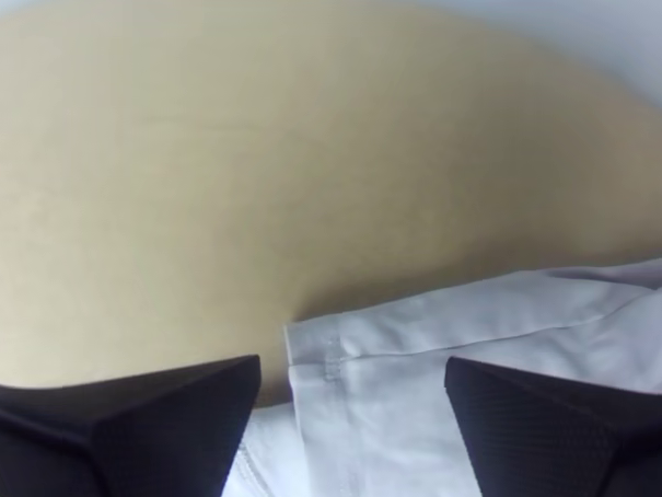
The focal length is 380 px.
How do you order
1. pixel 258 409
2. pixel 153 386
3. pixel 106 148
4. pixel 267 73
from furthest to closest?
pixel 267 73 → pixel 106 148 → pixel 258 409 → pixel 153 386

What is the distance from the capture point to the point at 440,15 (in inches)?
9.90

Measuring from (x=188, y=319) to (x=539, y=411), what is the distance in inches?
4.98

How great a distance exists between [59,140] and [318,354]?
0.165 metres

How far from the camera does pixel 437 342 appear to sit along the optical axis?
5.84 inches

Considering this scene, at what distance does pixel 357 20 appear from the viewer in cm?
22.3

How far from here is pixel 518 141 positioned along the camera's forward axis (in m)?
0.220

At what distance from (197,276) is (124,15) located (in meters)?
0.187

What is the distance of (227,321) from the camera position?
14.4 cm

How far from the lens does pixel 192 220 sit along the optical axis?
154 mm

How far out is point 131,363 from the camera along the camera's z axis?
130 millimetres

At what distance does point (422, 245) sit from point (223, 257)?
0.091 m

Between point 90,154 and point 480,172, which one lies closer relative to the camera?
point 90,154

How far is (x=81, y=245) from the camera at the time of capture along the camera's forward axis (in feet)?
0.455

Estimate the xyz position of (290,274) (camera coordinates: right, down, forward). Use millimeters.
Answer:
(-17, 11, 157)

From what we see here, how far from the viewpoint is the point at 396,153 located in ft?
0.625

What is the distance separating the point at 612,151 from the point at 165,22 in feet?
1.181

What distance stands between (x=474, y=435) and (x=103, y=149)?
19.1 centimetres

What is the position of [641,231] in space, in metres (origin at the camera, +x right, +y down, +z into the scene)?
(0.256, -0.019, 0.235)

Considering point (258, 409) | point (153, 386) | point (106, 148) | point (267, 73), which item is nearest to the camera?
point (153, 386)

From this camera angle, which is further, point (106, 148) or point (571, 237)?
point (571, 237)

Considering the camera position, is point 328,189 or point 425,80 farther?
point 425,80

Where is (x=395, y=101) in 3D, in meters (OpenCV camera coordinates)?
(0.036, -0.085, 0.203)
